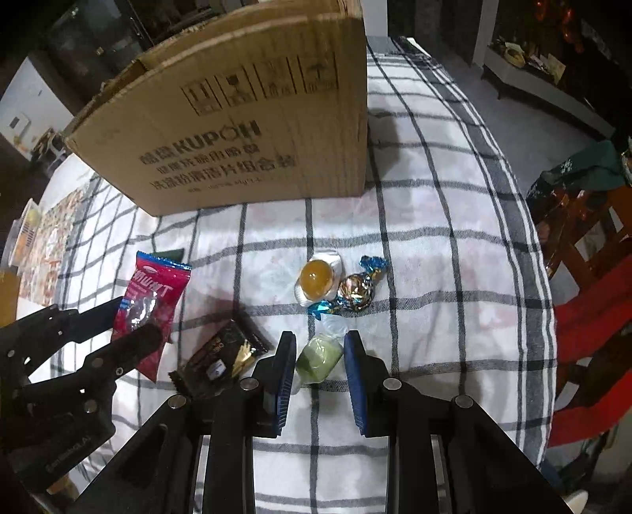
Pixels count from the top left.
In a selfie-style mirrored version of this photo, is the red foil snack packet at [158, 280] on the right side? yes
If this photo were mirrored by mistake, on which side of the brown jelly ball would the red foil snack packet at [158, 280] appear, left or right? right
